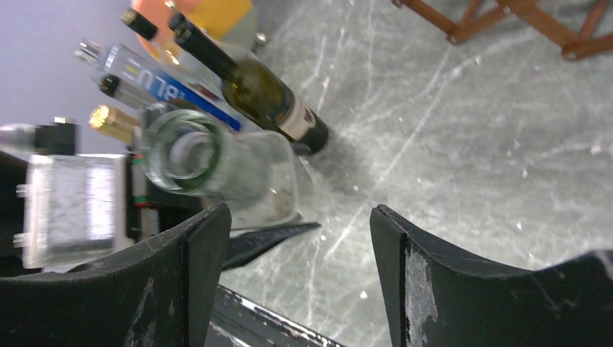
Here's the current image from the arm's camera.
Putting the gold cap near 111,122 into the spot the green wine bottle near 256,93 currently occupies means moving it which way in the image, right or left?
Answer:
right
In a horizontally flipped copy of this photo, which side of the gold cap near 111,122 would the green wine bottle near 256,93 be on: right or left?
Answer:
left
